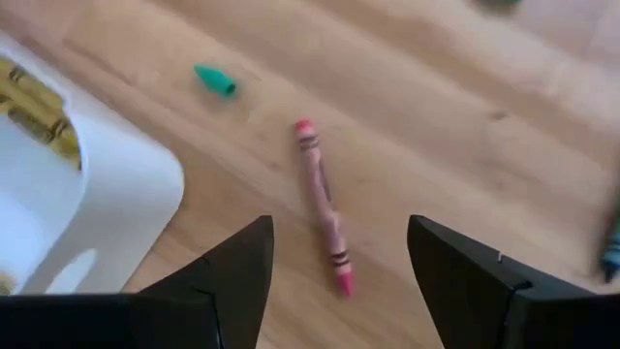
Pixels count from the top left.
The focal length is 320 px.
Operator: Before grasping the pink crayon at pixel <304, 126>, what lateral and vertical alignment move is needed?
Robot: You'd go 1.7 cm left and 2.1 cm up.
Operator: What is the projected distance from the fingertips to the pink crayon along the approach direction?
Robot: 6.8 cm from the fingertips.
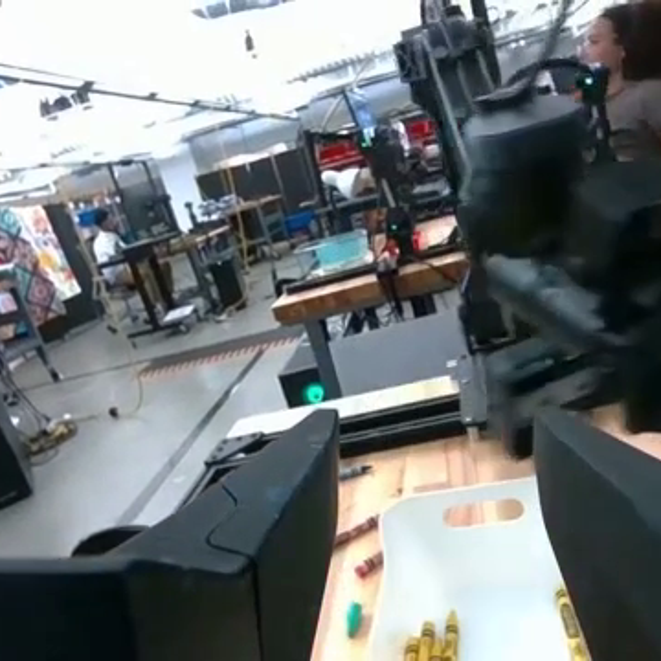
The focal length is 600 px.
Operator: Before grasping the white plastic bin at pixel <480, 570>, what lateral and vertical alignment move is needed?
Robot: You'd go 5.5 cm right and 24.7 cm down.
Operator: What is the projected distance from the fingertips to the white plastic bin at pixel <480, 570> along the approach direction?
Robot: 24.5 cm from the fingertips.
